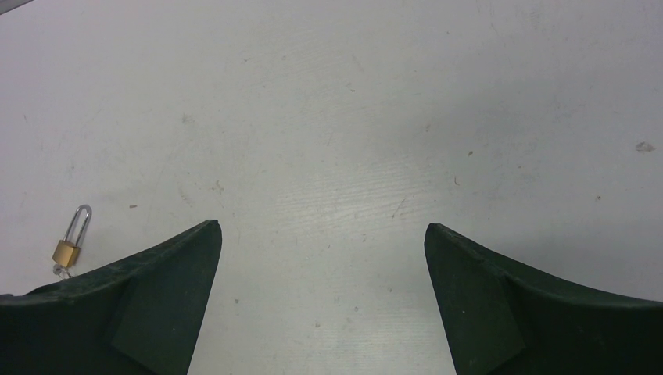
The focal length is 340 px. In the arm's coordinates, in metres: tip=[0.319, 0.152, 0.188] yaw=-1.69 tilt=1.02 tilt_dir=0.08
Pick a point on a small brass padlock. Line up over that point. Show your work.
Small brass padlock: at (67, 249)
Spot straight below the gripper: (385, 227)
Offset right in the image: about -0.407 m
Offset up in the image: about -0.030 m
Image right, in the arm's axes = (cos(yaw), sin(yaw)) = (cos(-1.69), sin(-1.69)) = (-0.119, -0.993)
Image up, in the arm's axes = (-sin(yaw), cos(yaw)) = (0.993, -0.119)
Move = offset right * image right + offset up * image up = -0.407 * (-0.119, -0.993) + (-0.030) * (0.993, -0.119) = (0.019, 0.408) m
Target = tip + move = (0.319, 0.152) + (0.019, 0.408) = (0.338, 0.560) m
Length of the move = sqrt(0.019^2 + 0.408^2) = 0.408 m
Already lined up (within 0.02 m)? 0.408 >= 0.02, so no
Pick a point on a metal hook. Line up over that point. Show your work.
Metal hook: at (86, 207)
Spot straight below the gripper: (385, 227)
Offset right in the image: about -0.393 m
Offset up in the image: about 0.025 m
Image right, in the arm's axes = (cos(yaw), sin(yaw)) = (cos(-1.69), sin(-1.69)) = (-0.119, -0.993)
Image up, in the arm's axes = (-sin(yaw), cos(yaw)) = (0.993, -0.119)
Move = offset right * image right + offset up * image up = -0.393 * (-0.119, -0.993) + 0.025 * (0.993, -0.119) = (0.072, 0.387) m
Target = tip + move = (0.319, 0.152) + (0.072, 0.387) = (0.391, 0.539) m
Length of the move = sqrt(0.072^2 + 0.387^2) = 0.394 m
Already lined up (within 0.02 m)? 0.394 >= 0.02, so no
